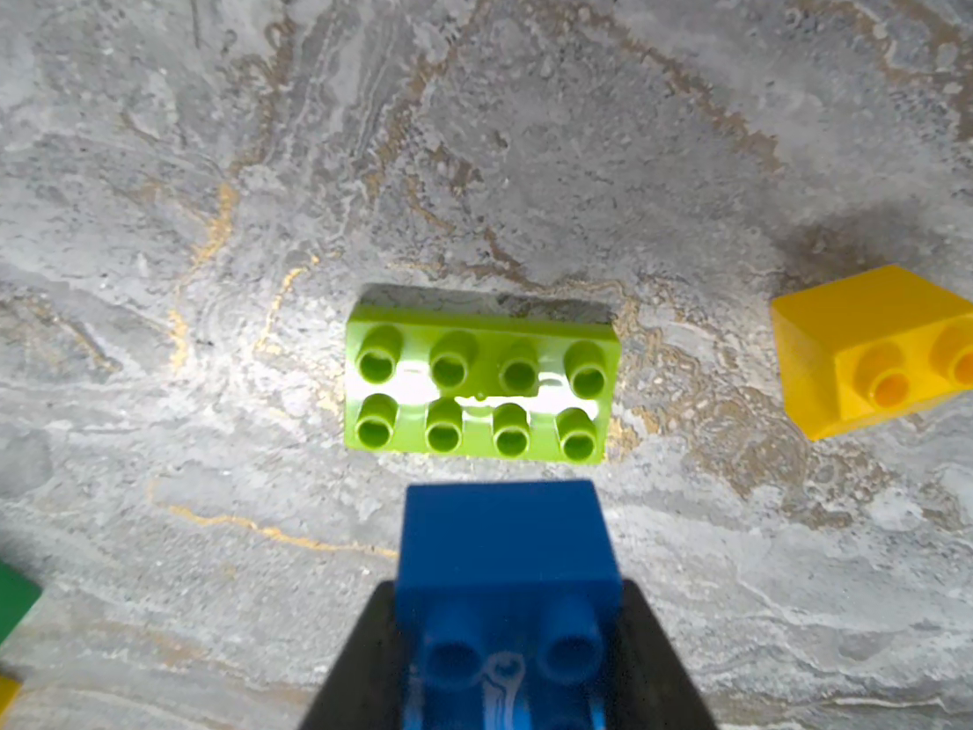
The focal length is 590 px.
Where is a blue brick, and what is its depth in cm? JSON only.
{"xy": [505, 564], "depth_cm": 8.3}
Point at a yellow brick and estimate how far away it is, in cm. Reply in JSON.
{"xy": [881, 340], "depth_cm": 12.0}
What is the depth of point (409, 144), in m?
0.131
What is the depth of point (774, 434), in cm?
15.9
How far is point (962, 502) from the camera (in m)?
0.170
